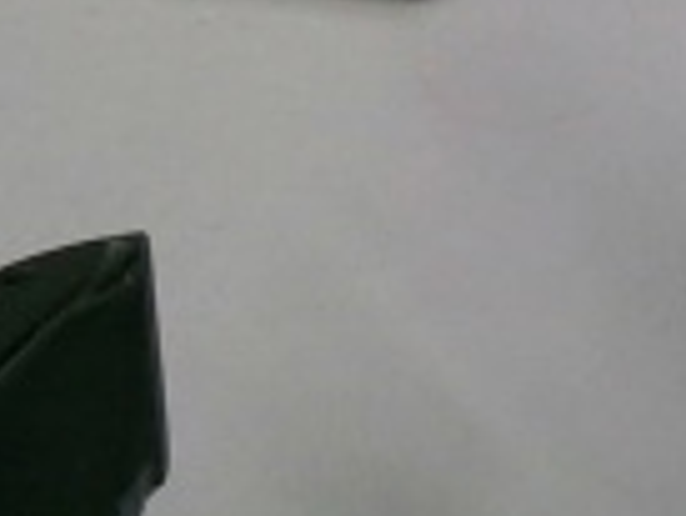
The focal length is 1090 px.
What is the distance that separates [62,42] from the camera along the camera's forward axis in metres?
0.207

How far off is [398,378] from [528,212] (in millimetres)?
32

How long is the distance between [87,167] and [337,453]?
70mm

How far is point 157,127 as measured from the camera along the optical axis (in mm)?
189

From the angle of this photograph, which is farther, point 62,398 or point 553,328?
point 553,328

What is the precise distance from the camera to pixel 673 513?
13.1 cm

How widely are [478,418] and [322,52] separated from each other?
76mm

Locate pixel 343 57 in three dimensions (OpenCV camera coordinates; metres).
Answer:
(0.001, -0.034, 0.189)

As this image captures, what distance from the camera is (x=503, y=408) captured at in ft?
0.473

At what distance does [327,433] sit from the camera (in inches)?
5.87

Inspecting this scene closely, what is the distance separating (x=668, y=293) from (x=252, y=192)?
67mm

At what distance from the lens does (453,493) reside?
0.458 feet

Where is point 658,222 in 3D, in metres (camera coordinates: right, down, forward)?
(0.046, -0.005, 0.154)

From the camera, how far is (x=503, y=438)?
0.142 meters

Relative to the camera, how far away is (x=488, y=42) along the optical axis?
18.3 centimetres

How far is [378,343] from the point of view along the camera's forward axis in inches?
6.09

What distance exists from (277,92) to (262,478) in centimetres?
6.9

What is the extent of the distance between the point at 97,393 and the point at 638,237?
0.314ft

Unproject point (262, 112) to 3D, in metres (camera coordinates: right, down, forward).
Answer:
(-0.012, -0.024, 0.186)
